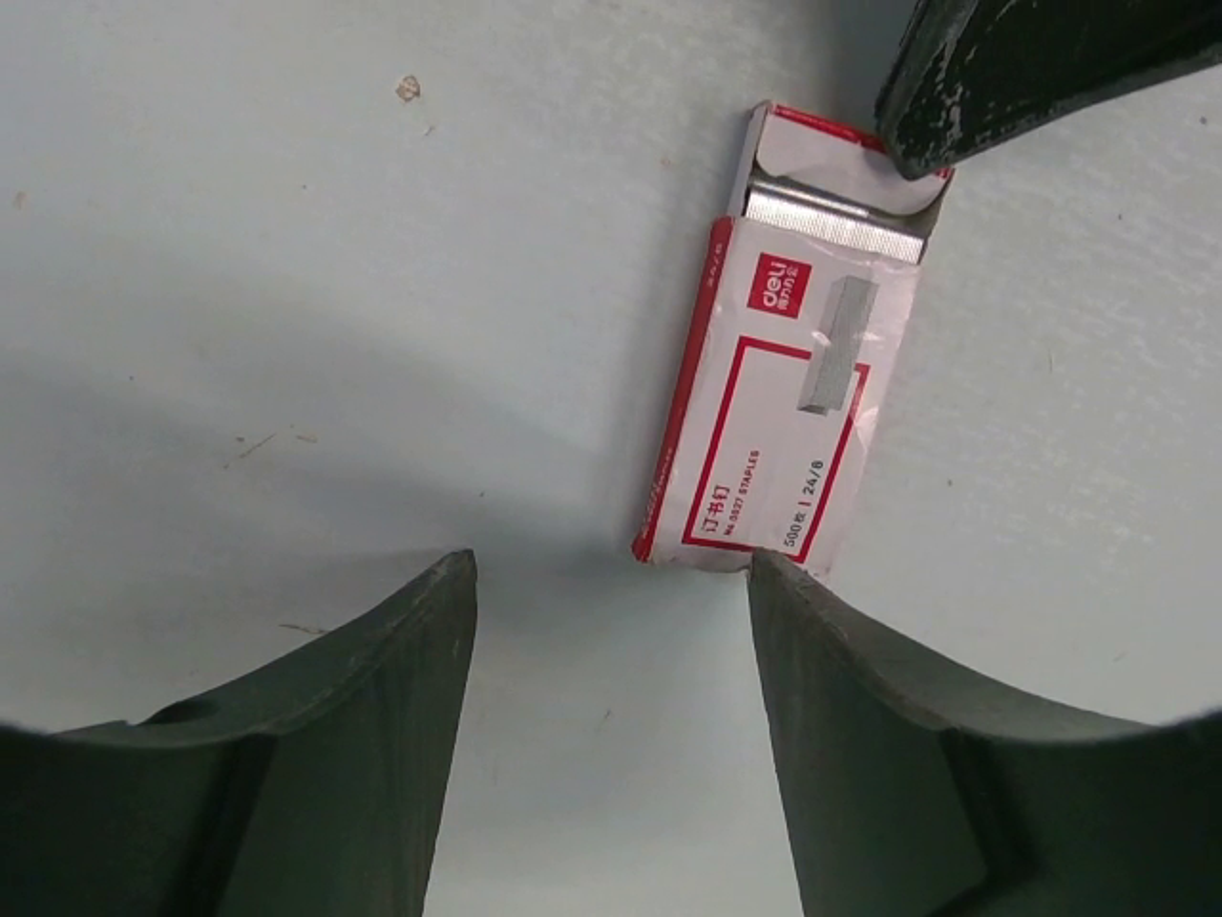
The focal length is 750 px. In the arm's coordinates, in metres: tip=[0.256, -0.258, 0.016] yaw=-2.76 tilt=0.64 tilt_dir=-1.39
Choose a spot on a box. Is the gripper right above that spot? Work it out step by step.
Box: pixel (812, 268)
Where the gripper would land: (604, 543)
Gap right in the picture ≈ 0.038 m
Gap up in the picture ≈ 0.055 m
Picture right, in the arm's axes = (cos(yaw), sin(yaw)) = (cos(-2.76), sin(-2.76)) = (-0.928, -0.372)
Picture up, in the arm's axes = (-sin(yaw), cos(yaw)) = (0.372, -0.928)
Move = gap right · picture right + gap up · picture up = 0.038 · (-0.928, -0.372) + 0.055 · (0.372, -0.928) = (-0.015, -0.065) m
Goal = tip + move = (0.256, -0.258) + (-0.015, -0.065) = (0.241, -0.323) m
Distance to move = √((-0.015)² + (-0.065)²) = 0.067 m
Lined up (within 0.02 m)? 0.067 ≥ 0.02, so no
